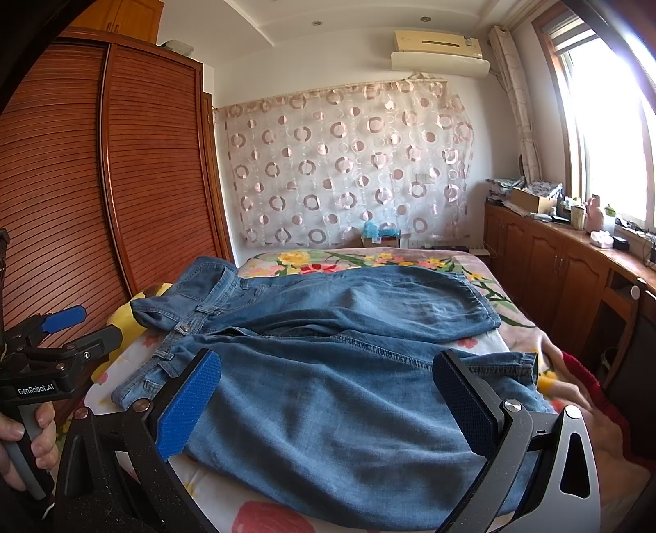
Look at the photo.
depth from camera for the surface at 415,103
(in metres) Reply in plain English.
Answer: About 1.53 meters from the camera.
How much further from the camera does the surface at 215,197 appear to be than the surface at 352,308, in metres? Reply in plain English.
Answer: 1.01 meters more distance.
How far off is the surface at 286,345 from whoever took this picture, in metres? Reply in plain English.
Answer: About 0.31 meters.
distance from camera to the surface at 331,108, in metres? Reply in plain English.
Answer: Close to 1.69 meters.
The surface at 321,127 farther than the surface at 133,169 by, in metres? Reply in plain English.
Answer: By about 0.99 meters.
